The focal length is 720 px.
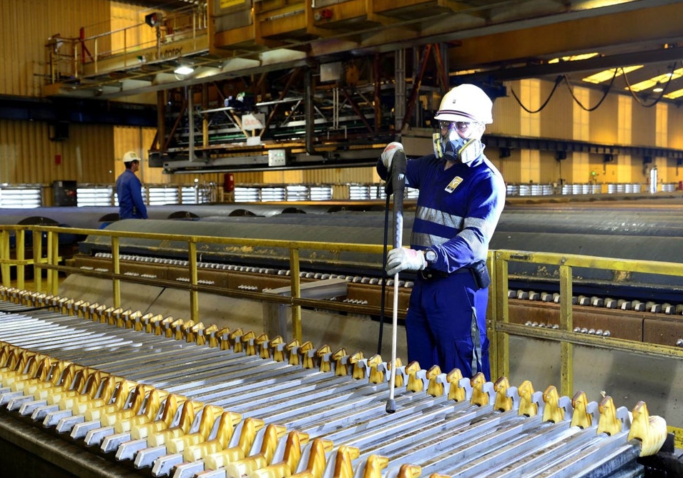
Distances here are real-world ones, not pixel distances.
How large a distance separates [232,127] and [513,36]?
17.1ft

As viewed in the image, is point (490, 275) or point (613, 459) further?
point (490, 275)

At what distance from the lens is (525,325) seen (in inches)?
149

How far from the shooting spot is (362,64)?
1039cm

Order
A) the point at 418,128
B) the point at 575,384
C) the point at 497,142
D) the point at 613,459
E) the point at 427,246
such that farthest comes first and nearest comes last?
the point at 497,142 > the point at 418,128 > the point at 575,384 > the point at 427,246 > the point at 613,459

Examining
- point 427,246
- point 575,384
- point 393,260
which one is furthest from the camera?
point 575,384

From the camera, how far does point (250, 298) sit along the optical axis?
514cm

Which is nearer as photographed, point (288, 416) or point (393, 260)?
point (288, 416)

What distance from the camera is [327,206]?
48.4 ft

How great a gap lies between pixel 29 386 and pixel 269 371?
2.73 feet

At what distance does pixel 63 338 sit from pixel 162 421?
1.42 metres

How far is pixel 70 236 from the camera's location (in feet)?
39.2

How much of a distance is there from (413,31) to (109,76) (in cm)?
1054

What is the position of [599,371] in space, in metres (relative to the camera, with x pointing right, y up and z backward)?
(1.58, -0.81, -4.42)

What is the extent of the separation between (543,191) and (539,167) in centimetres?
87

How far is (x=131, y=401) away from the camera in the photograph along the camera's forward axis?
2.14m

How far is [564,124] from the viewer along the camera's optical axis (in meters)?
26.6

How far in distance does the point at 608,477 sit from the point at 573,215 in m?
6.48

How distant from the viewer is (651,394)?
13.7 feet

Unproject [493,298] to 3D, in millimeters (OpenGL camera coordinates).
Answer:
(843, -333, -4003)

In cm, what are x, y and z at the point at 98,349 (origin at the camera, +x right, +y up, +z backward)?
(-102, -46, -297)

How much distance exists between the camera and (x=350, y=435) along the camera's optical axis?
74.8 inches

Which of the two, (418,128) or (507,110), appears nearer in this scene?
(418,128)
